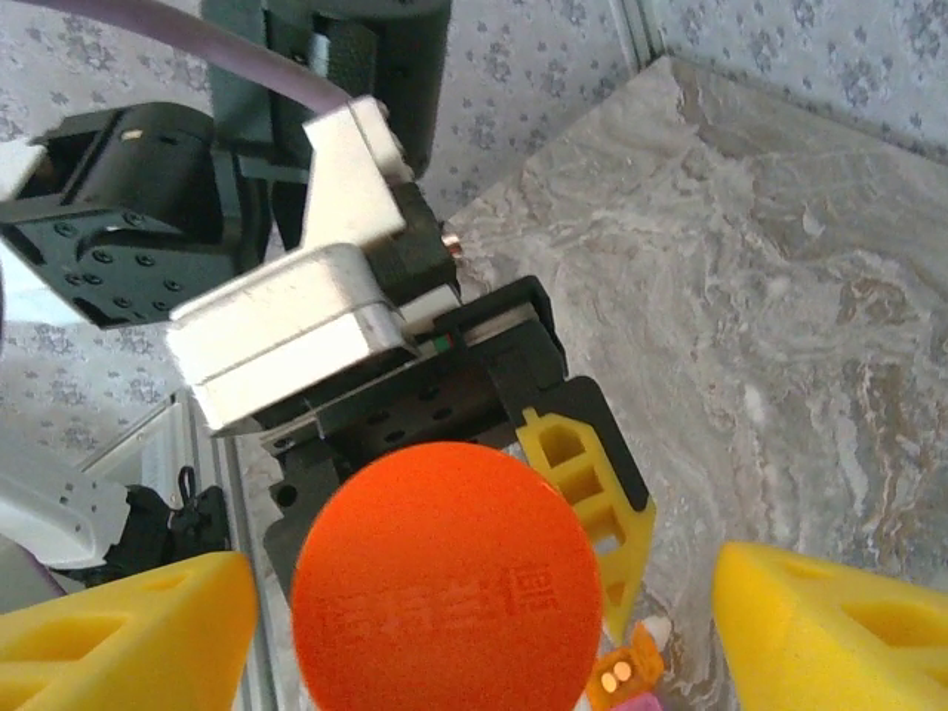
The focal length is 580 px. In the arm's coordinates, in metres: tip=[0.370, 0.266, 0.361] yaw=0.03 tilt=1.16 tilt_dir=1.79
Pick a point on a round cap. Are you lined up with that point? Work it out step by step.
Round cap: at (446, 584)
Where the gripper would land if lowered vertically: (482, 575)
Error right in the image ≈ -0.003 m
Error up in the image ≈ -0.002 m
Image right, in the arm's axes = (cos(yaw), sin(yaw)) = (cos(0.03), sin(0.03)) = (1.000, 0.030)
Image up, in the arm's axes = (-sin(yaw), cos(yaw)) = (-0.030, 1.000)
Move = error right × image right + error up × image up = -0.003 × (1.000, 0.030) + (-0.002) × (-0.030, 1.000) = (-0.003, -0.002) m
New position = tip + move = (0.370, 0.266) + (-0.003, -0.002) = (0.367, 0.264) m
Distance to move = √((-0.003)² + (-0.002)²) = 0.004 m
Lined up (within 0.02 m)? 0.004 < 0.02, so yes
